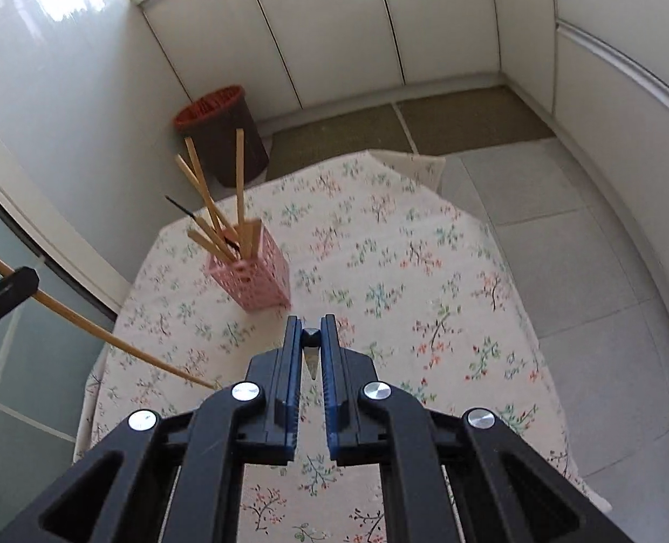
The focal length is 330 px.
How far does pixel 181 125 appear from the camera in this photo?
88.8cm

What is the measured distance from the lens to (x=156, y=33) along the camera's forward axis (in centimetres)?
82.7

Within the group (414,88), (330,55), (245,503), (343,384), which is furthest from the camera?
(414,88)

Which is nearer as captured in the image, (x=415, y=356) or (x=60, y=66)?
(x=415, y=356)

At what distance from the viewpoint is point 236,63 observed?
97.7 centimetres

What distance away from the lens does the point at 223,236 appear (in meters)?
0.413

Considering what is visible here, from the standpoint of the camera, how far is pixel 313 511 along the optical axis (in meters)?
0.278

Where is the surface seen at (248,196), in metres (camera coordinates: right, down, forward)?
(-0.158, -0.137, 0.587)

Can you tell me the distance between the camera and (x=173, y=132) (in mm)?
965

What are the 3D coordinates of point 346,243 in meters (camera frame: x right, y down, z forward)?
(0.017, -0.039, 0.476)

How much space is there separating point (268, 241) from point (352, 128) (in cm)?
87.1

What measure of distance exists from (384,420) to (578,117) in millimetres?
955

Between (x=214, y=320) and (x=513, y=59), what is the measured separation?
1206mm

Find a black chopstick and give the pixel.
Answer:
(311,337)

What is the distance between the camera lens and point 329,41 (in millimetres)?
934

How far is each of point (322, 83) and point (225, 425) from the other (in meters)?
1.235

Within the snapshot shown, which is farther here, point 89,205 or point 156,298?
point 89,205

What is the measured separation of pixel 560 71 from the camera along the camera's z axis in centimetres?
62.4
